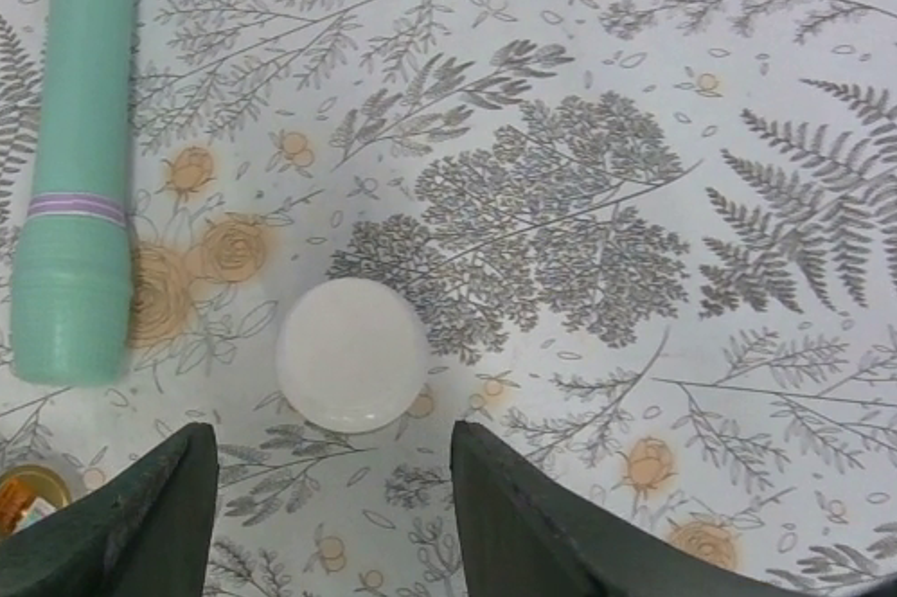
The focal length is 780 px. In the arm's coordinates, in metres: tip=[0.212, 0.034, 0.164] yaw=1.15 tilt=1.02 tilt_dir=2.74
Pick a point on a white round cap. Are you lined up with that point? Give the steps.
White round cap: pixel (349, 353)
Spot straight below the gripper: (356, 453)
Offset right in the image: about 0.001 m
Offset up in the image: about 0.027 m
Image right, in the arm's axes = (cos(yaw), sin(yaw)) = (cos(1.15), sin(1.15)) = (0.408, 0.913)
Image up, in the arm's axes = (-sin(yaw), cos(yaw)) = (-0.913, 0.408)
Move = offset right * image right + offset up * image up = 0.001 * (0.408, 0.913) + 0.027 * (-0.913, 0.408) = (-0.024, 0.012) m
New position = tip + move = (0.212, 0.034) + (-0.024, 0.012) = (0.188, 0.046) m
Length of the move = sqrt((-0.024)^2 + 0.012^2) = 0.027 m
Lined up (within 0.02 m)? 0.027 >= 0.02, so no
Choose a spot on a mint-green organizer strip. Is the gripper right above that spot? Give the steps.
Mint-green organizer strip: pixel (79, 159)
Spot straight below the gripper: (356, 453)
Offset right in the image: about -0.102 m
Offset up in the image: about 0.110 m
Image right, in the arm's axes = (cos(yaw), sin(yaw)) = (cos(1.15), sin(1.15)) = (0.408, 0.913)
Image up, in the arm's axes = (-sin(yaw), cos(yaw)) = (-0.913, 0.408)
Move = offset right * image right + offset up * image up = -0.102 * (0.408, 0.913) + 0.110 * (-0.913, 0.408) = (-0.142, -0.048) m
New position = tip + move = (0.212, 0.034) + (-0.142, -0.048) = (0.070, -0.014) m
Length of the move = sqrt((-0.142)^2 + (-0.048)^2) = 0.150 m
Lined up (within 0.02 m)? 0.150 >= 0.02, so no
